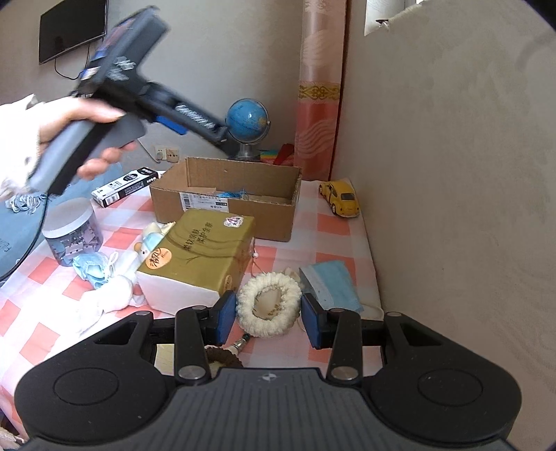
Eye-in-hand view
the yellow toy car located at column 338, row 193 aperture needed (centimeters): 5.3
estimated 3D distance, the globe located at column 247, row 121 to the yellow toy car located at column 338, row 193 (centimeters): 79.4
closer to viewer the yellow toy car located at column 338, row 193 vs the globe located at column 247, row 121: yellow toy car
